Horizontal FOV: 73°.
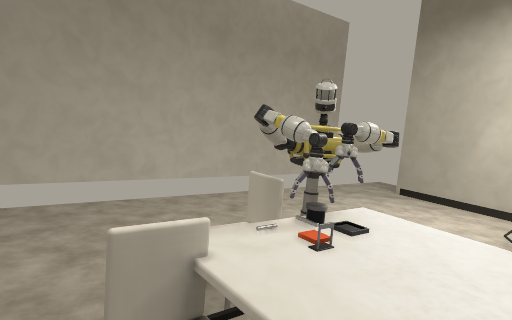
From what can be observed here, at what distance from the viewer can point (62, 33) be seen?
17.904ft

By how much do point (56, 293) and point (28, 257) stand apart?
0.749m

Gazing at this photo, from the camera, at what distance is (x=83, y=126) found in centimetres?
583.2

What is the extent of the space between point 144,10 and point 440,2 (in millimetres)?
5635

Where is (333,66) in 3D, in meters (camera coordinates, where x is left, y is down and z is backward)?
(-2.105, -2.540, -9.324)

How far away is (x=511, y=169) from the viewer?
5779 millimetres

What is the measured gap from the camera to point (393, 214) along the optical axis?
18.204ft

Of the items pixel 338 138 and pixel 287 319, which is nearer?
pixel 287 319

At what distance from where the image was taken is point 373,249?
65.24 inches

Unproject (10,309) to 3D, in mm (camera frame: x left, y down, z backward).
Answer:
(1553, 946, -2172)

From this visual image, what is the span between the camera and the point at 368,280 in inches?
51.63

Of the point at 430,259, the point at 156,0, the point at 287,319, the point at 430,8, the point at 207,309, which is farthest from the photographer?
the point at 430,8

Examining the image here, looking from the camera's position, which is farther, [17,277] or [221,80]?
[221,80]

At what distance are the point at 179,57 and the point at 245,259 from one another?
5967 millimetres

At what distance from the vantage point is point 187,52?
675.9 centimetres

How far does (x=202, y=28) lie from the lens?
22.562 ft

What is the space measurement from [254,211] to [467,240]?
4.731 ft

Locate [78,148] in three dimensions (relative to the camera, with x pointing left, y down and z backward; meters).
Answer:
(3.017, -0.195, -5.834)

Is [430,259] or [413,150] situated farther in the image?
[413,150]

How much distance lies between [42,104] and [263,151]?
4.607 metres

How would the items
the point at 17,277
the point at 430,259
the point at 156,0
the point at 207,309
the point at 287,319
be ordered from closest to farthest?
the point at 287,319
the point at 430,259
the point at 207,309
the point at 17,277
the point at 156,0

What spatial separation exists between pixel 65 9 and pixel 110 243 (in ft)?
18.474

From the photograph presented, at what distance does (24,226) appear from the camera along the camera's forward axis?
11.868ft
